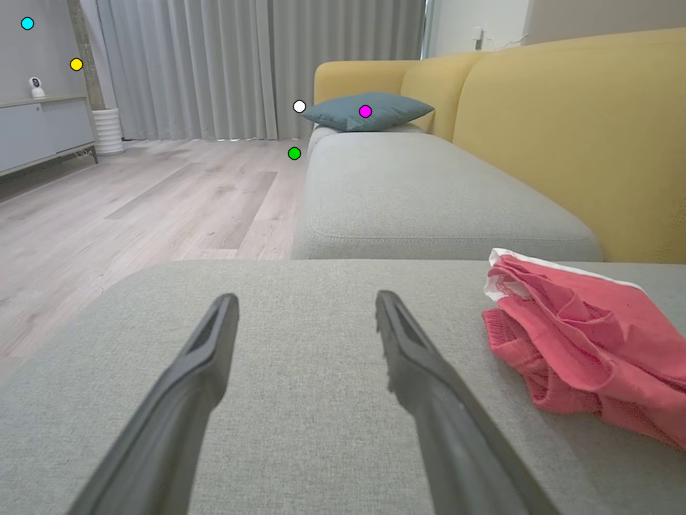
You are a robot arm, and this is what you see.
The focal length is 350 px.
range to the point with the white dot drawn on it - 3.5 m
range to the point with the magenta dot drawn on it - 1.6 m
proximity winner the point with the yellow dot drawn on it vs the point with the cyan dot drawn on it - The point with the cyan dot drawn on it
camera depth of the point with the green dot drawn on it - 3.0 m
